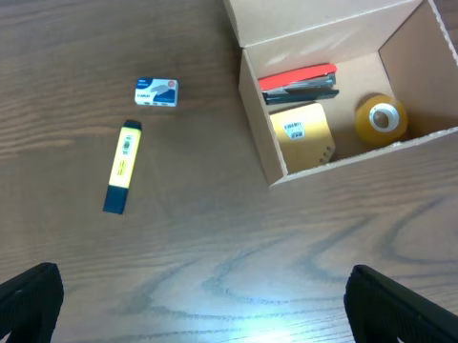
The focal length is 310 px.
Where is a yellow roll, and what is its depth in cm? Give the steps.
Position in the image: (382, 118)
Edge pixels: (358, 132), (405, 108)
Size in pixels = √((405 - 358)² + (132 - 108)²) = 53 px
Actual size ≈ 5.9 cm
Depth = focal length × actual size / size in pixels = 310 × 5.9 / 53 = 34.5 cm
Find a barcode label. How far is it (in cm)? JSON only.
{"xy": [292, 128], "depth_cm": 37.4}
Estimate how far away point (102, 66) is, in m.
0.42
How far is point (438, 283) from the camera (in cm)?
35.3
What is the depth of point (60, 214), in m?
0.39
